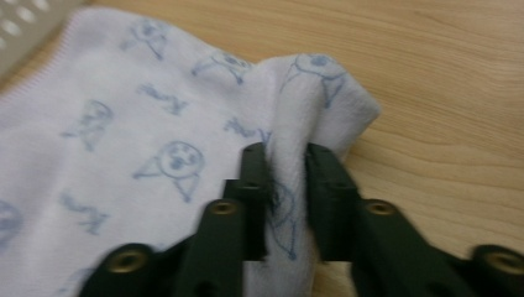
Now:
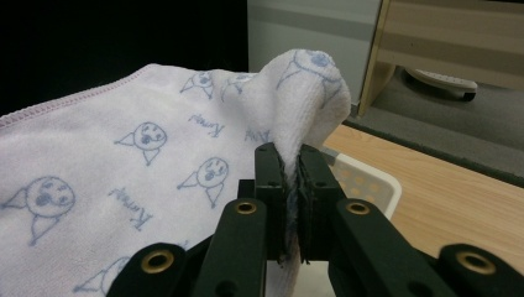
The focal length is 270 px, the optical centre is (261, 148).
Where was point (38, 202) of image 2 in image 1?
out of view
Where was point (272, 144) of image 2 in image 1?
moved
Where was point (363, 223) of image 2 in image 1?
on the gripper
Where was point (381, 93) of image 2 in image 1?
out of view
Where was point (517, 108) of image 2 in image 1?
out of view
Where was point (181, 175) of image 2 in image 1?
moved
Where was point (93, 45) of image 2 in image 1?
out of view
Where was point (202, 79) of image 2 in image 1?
moved
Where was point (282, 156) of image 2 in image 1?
moved
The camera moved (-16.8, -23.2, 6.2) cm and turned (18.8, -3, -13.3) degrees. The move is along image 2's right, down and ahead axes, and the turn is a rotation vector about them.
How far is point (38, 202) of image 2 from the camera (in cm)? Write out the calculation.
In image 1: out of view, so can't triangulate
Depth by eye ≈ 10.6 cm
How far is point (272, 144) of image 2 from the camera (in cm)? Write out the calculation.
In image 1: it moved, so can't triangulate
Depth by eye ≈ 10.9 cm
